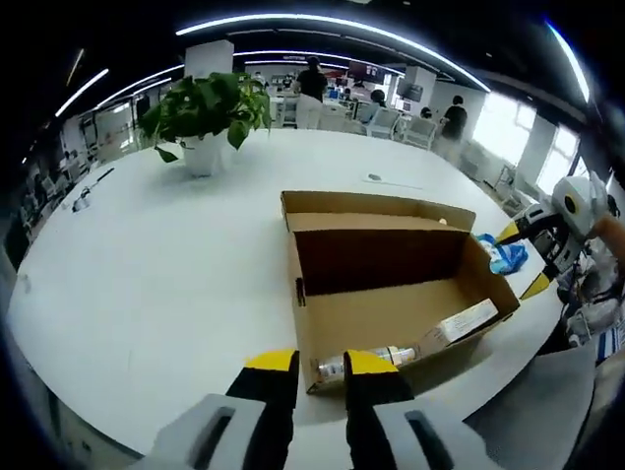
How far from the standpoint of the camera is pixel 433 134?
2.560 m

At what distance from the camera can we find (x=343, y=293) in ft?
0.874

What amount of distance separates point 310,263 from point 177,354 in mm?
203

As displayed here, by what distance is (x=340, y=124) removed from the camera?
2708mm

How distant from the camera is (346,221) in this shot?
0.933 feet

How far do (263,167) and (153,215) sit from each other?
12.81 inches

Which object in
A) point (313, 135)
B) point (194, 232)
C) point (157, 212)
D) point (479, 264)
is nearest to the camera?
point (479, 264)

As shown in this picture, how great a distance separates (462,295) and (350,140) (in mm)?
830

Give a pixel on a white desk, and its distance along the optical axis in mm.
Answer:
(156, 284), 244 mm

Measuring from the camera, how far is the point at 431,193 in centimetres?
57.4

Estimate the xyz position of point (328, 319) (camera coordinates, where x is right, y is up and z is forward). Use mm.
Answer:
(18, -101, 234)

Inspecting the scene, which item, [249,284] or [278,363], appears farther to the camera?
[249,284]

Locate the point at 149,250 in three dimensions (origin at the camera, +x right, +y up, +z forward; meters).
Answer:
(-0.298, -0.019, 0.291)

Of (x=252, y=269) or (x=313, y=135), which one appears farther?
(x=313, y=135)

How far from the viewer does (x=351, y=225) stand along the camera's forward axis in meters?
0.257

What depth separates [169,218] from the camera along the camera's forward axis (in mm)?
363

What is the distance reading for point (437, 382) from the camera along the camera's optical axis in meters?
0.172

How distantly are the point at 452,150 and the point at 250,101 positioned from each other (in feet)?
11.937
